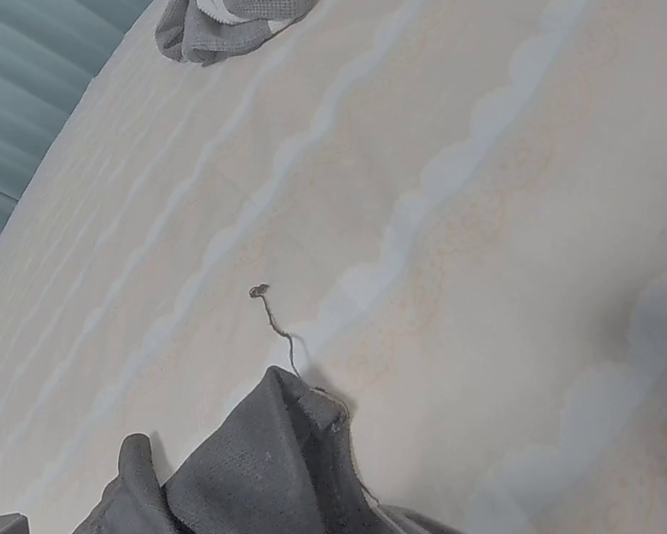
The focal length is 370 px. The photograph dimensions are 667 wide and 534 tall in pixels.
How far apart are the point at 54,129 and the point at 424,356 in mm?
1509

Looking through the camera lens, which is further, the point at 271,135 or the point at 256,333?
the point at 271,135

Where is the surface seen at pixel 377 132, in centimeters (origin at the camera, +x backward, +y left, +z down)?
(-15.9, -2.0, -5.4)

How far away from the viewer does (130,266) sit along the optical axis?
0.226 m

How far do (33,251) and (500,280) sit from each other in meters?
0.613

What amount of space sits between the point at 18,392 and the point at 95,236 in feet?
0.607

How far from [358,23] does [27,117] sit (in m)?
1.406

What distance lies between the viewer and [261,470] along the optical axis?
103 mm

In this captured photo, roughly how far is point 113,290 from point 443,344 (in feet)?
0.710

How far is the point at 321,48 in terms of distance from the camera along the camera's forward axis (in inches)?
8.34

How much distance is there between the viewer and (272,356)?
0.134 m

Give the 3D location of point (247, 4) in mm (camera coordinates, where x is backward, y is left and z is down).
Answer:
(-242, 46, -188)

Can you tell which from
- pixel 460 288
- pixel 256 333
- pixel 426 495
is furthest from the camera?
pixel 256 333

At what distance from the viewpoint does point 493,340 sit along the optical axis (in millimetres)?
103

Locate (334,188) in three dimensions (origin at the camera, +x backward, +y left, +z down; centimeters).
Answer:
(-15.7, -0.1, -3.1)

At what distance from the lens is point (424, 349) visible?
111 mm

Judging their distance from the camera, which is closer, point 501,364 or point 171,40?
point 501,364

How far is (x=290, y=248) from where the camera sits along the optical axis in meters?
0.155

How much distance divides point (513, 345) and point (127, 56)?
879mm

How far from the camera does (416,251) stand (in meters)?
0.126

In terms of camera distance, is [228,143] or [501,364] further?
[228,143]

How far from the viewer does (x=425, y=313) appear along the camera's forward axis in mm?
115

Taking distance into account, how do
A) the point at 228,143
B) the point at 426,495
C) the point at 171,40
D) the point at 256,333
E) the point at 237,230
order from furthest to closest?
the point at 171,40 > the point at 228,143 > the point at 237,230 > the point at 256,333 > the point at 426,495
